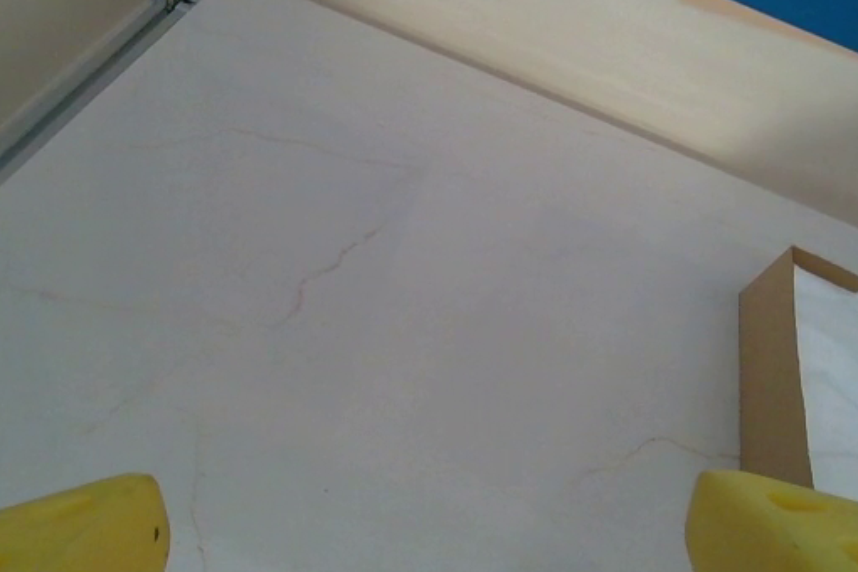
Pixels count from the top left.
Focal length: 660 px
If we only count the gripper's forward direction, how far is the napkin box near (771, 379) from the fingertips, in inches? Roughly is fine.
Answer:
10
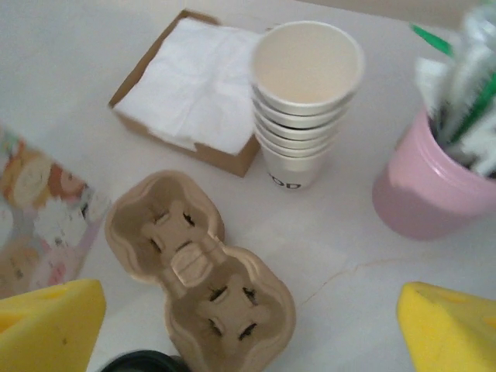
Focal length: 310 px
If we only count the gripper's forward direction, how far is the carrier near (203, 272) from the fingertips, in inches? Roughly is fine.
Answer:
6
